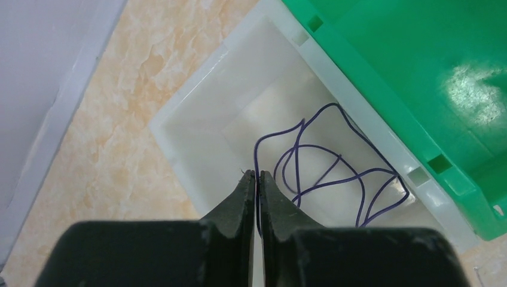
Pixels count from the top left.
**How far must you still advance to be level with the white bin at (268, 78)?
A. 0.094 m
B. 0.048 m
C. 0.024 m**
A

